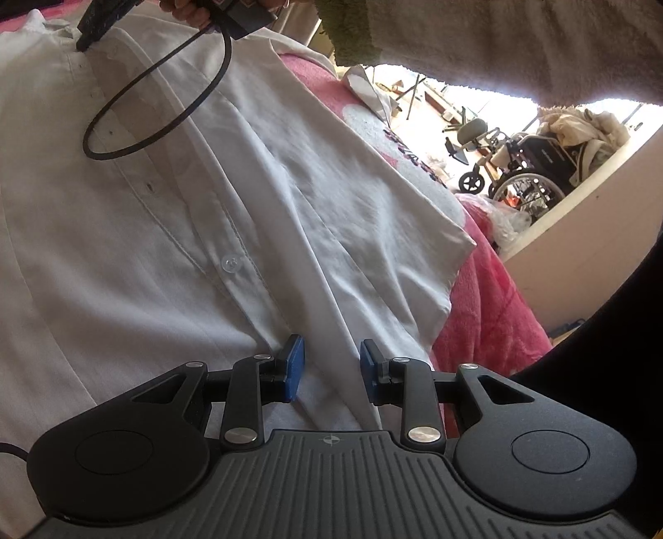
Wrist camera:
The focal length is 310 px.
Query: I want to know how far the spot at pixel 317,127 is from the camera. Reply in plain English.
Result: Seen from the camera, the spot at pixel 317,127 lies at a depth of 26.6 cm.
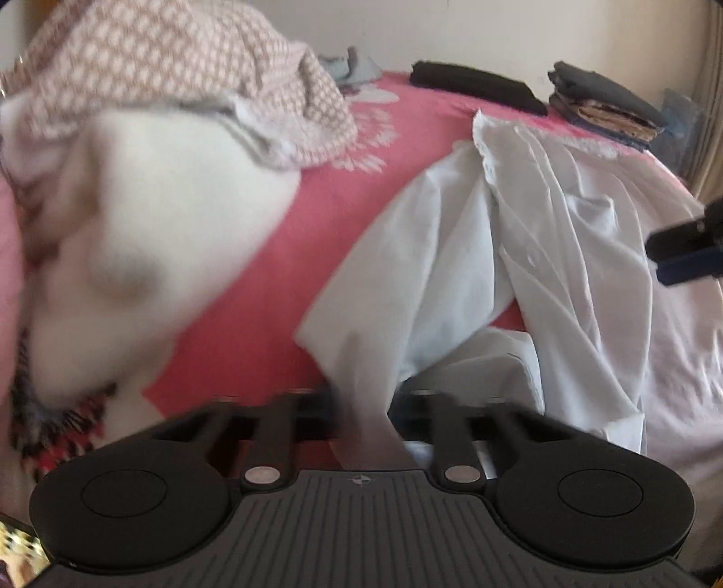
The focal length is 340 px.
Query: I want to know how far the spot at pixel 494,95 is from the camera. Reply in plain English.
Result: Seen from the camera, the spot at pixel 494,95 lies at a depth of 54.9 cm.
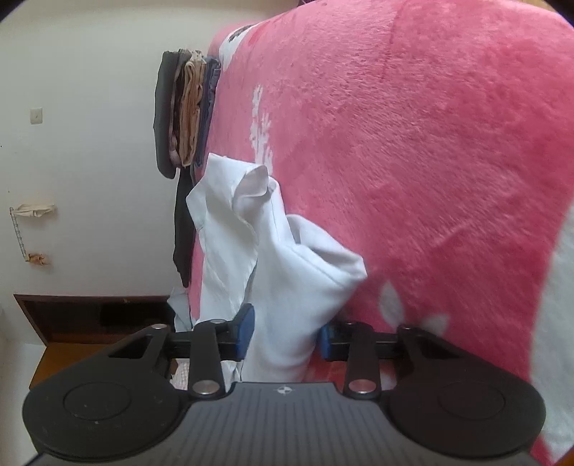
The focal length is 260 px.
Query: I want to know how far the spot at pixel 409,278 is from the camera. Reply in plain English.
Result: Seen from the camera, the spot at pixel 409,278 lies at a depth of 8.2 cm.
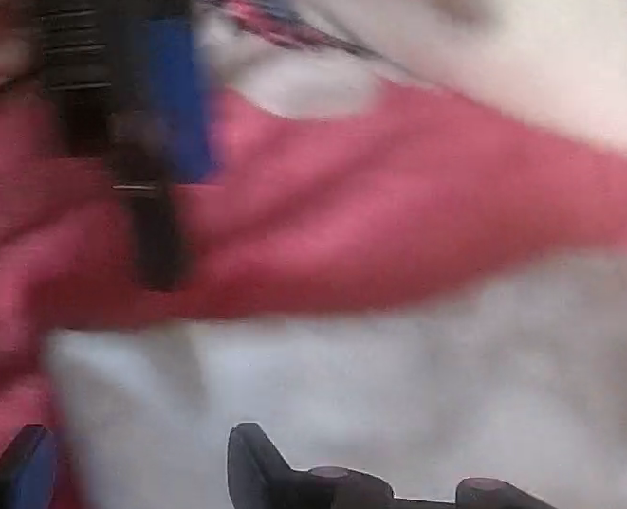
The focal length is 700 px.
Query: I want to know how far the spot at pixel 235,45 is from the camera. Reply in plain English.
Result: Seen from the camera, the spot at pixel 235,45 lies at a depth of 31.2 cm.
